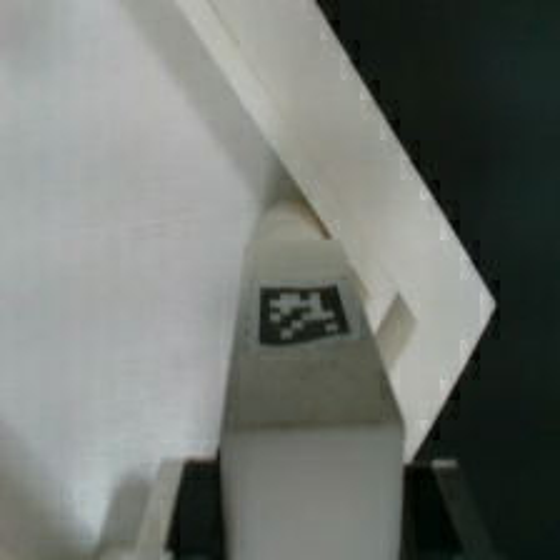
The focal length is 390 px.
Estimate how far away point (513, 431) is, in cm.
17.5
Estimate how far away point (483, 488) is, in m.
0.18
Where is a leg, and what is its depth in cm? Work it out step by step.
Position in the image: (313, 401)
Endpoints: (228, 380), (388, 380)
Apparent span = 388 - 228 = 160 px
True span ~ 2.7 cm
Depth = focal length * true span / apparent span = 390 * 2.7 / 160 = 6.6 cm
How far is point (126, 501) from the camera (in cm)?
16.8
